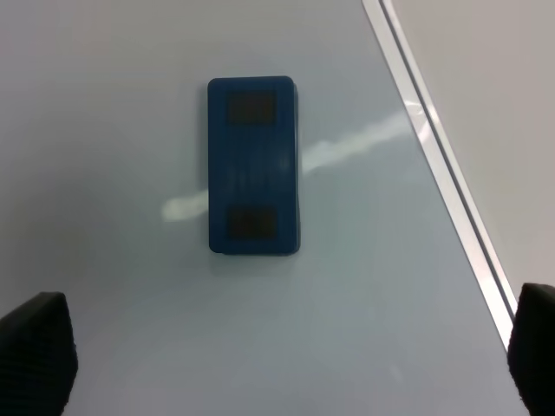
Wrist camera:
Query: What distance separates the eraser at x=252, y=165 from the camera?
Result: 324 millimeters
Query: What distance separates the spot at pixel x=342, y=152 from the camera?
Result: 346 millimeters
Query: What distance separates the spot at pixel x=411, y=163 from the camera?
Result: 340 millimeters
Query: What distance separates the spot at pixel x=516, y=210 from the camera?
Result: 331 millimeters
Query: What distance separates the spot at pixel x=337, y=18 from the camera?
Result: 358 millimeters
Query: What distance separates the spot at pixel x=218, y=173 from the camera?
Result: 326 millimeters
